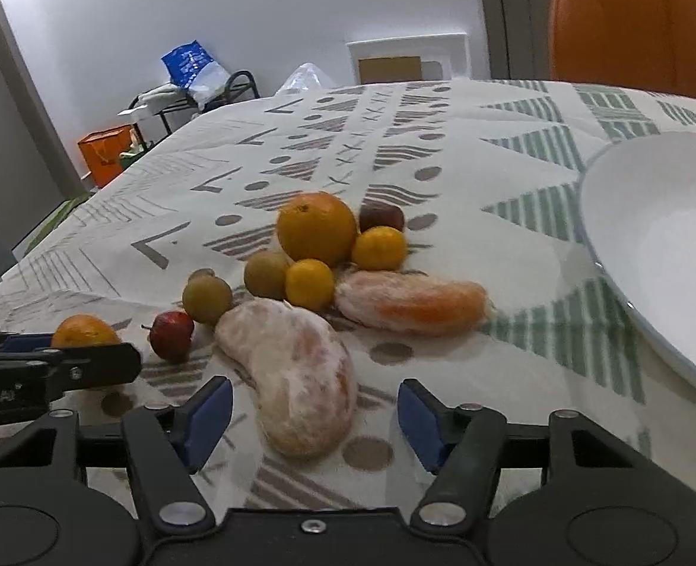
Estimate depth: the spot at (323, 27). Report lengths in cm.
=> 154.6 cm
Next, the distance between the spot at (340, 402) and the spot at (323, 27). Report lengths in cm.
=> 174.2 cm
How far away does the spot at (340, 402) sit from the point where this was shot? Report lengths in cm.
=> 16.1 cm
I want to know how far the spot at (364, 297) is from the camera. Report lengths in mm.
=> 193 mm
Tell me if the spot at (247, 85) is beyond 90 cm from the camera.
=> yes
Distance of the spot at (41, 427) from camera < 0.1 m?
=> yes
